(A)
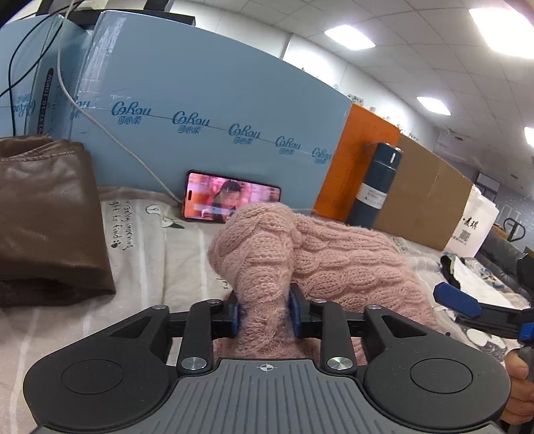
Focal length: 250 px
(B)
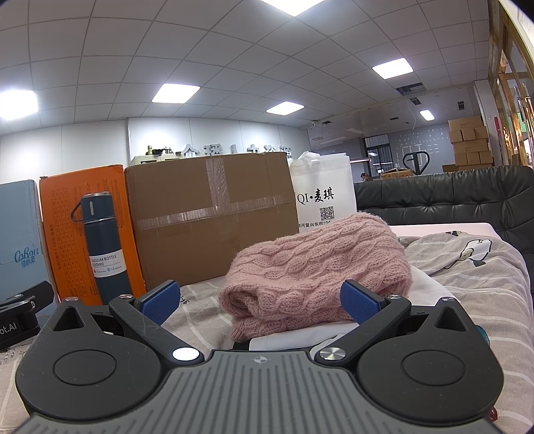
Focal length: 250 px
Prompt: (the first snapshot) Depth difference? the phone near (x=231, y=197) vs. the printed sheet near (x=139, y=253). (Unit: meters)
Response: 0.145

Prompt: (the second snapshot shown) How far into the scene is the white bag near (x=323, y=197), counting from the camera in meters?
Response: 0.746

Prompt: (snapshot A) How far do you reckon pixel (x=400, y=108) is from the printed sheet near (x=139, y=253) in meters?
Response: 5.529

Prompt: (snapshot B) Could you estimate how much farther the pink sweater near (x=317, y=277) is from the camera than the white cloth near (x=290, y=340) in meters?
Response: 0.041

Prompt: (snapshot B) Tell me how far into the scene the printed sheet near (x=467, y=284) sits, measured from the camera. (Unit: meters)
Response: 0.234

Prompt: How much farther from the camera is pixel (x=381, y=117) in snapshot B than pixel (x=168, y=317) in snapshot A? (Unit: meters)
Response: 4.888

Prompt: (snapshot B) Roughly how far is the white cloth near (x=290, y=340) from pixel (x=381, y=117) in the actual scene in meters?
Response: 6.109

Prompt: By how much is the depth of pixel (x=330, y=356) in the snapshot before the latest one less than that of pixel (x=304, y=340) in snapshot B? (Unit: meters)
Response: 0.138

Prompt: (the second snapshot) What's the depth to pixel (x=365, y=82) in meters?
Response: 3.370

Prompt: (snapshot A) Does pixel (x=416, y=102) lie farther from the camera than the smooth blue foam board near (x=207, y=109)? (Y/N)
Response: Y

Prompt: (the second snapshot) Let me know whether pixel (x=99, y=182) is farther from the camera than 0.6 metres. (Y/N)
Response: N

